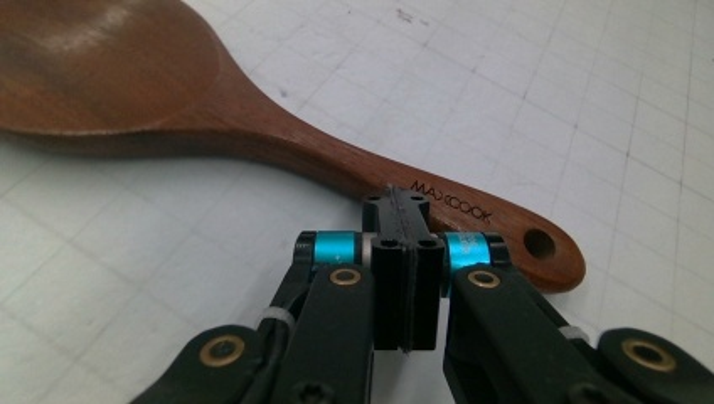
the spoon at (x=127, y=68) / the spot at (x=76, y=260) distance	2.1 inches
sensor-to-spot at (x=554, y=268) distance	3.7 inches
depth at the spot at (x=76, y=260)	3.7 inches
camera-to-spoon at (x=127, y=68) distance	3.8 inches
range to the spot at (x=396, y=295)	2.9 inches
